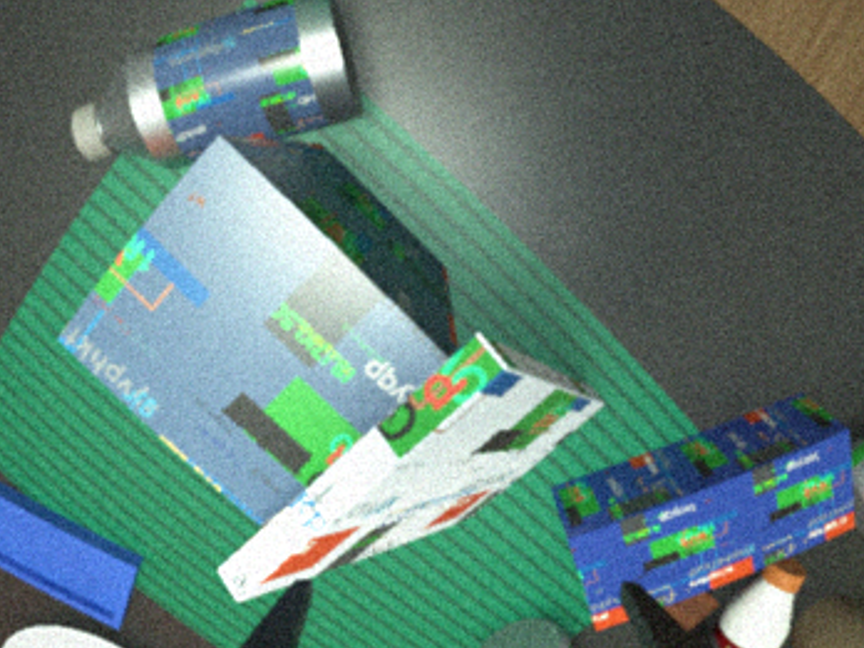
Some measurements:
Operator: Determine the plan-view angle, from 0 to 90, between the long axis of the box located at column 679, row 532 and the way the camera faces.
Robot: about 70 deg
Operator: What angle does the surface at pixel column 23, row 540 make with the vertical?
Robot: about 89 deg
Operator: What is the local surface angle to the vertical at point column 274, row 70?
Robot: about 80 deg
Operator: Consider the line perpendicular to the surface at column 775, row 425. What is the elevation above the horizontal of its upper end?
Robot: about 0 deg
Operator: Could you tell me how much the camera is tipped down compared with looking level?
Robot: about 76 deg
